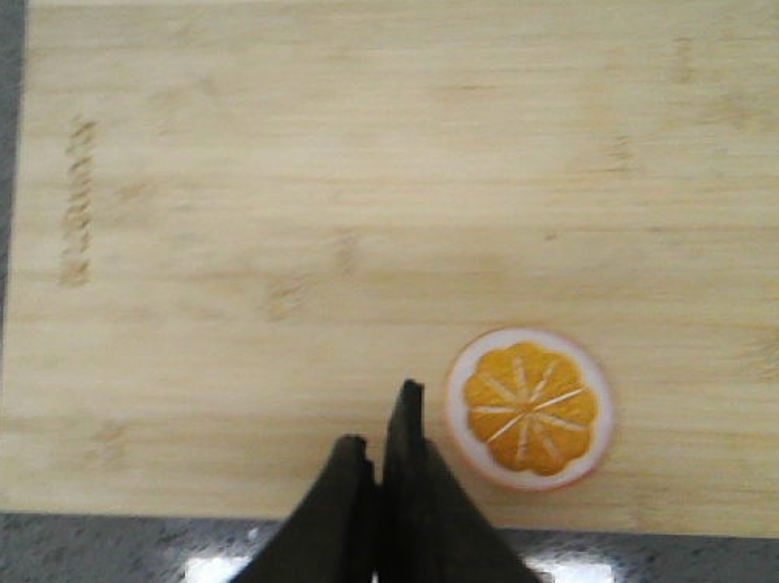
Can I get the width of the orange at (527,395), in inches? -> Around 2.2 in across.
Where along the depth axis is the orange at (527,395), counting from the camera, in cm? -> 27.1 cm.
